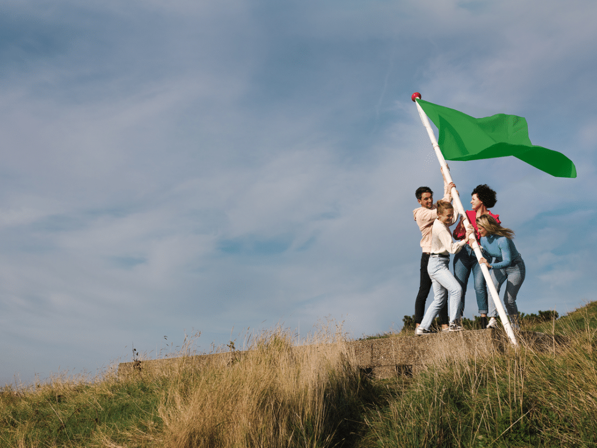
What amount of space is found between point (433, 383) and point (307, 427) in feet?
5.19

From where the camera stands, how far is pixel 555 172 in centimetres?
745

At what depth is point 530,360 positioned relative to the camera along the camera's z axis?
5.27m

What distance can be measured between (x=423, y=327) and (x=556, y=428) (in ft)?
9.19

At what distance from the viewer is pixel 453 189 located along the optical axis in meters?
7.01

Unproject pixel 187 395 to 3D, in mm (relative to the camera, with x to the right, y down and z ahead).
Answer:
(-1476, 2289, 5906)

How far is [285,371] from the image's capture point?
577 centimetres

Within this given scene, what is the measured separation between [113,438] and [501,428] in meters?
4.78

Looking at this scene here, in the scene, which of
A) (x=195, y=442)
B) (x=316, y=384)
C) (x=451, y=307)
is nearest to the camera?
(x=195, y=442)

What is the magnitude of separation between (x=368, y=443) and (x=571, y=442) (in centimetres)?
204

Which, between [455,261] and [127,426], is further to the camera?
[455,261]

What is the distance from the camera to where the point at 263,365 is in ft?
19.5

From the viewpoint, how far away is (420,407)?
4.88 meters

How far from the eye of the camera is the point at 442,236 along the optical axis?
6.86 meters

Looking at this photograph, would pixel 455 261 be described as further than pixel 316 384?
Yes

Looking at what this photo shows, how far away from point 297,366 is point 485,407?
8.22ft

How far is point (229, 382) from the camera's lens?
17.4ft

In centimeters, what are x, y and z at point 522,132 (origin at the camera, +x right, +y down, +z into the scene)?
(389, -159, 761)

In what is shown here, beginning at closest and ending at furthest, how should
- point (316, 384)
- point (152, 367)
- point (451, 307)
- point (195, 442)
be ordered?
1. point (195, 442)
2. point (316, 384)
3. point (451, 307)
4. point (152, 367)

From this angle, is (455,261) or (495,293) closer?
(495,293)

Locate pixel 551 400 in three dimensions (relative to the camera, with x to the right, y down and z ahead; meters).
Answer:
(2.63, 1.83, 4.56)

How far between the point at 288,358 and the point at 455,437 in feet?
9.00

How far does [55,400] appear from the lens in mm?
9117
